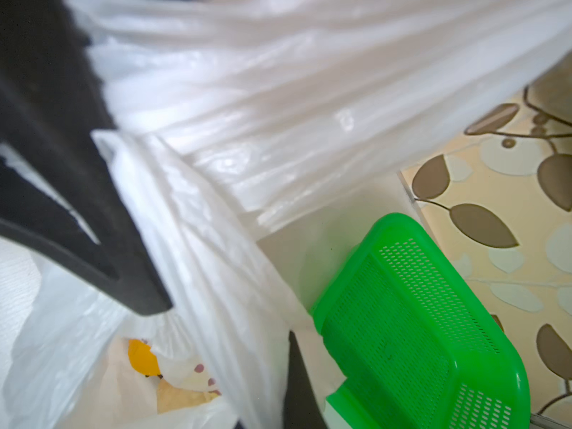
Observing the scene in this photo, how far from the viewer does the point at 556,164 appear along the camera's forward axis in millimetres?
370

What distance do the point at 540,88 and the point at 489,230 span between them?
0.235 metres

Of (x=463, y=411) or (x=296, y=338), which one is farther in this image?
(x=463, y=411)

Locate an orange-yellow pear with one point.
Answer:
(141, 356)

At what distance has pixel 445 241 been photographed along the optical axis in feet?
1.807

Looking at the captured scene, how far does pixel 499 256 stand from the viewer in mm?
486

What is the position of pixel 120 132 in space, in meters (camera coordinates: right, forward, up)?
(-0.035, 0.049, 0.016)

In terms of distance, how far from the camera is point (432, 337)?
468 millimetres

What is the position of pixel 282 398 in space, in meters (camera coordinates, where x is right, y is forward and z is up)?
(-0.001, 0.069, -0.049)

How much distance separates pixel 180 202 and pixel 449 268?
46.1 cm

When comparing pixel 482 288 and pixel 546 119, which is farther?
pixel 482 288

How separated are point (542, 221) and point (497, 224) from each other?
0.059m

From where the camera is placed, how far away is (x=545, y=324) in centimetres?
48.6

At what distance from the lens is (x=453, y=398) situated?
0.441 m

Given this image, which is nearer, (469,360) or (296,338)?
(296,338)

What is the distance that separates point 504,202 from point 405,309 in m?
0.246

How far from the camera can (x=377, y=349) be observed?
41.6cm

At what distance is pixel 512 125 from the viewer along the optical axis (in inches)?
15.03
